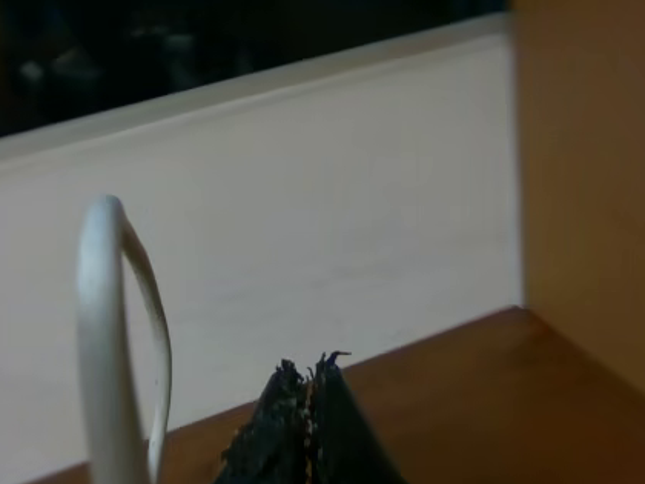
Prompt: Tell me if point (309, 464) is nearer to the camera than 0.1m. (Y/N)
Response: Y.

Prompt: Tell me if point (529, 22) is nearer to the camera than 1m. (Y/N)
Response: Y.

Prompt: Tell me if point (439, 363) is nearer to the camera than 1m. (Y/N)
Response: Y.

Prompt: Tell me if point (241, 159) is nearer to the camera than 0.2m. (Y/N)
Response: N.

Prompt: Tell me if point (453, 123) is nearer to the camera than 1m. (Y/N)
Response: Y.

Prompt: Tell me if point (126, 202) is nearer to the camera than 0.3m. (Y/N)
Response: N.

